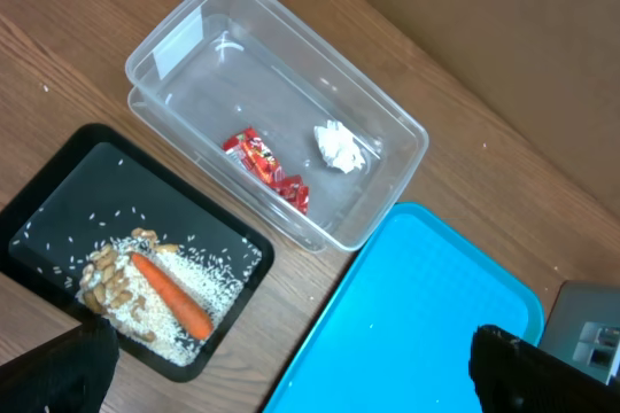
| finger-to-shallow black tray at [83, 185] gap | 429 mm |
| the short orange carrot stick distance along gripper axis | 261 mm |
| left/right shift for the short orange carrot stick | left 124 mm |
